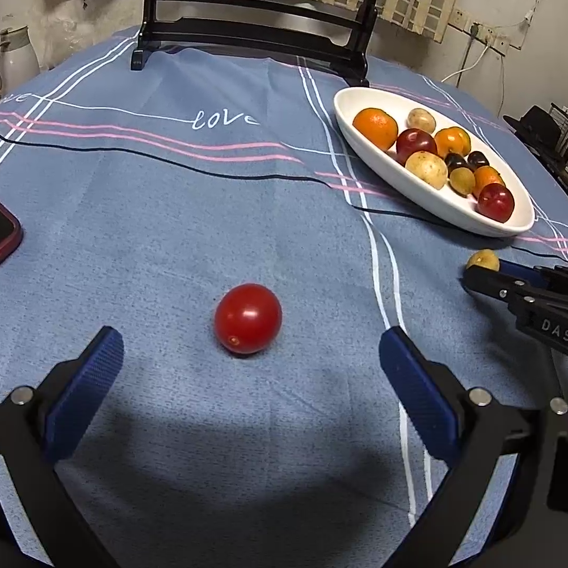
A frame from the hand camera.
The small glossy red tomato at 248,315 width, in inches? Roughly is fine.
I'd estimate 1 in.
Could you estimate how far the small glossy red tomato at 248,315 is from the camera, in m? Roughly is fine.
Estimated at 0.13 m.
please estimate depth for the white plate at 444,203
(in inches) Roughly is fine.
The depth is 8 in.
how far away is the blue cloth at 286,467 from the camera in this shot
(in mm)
The depth is 109 mm.
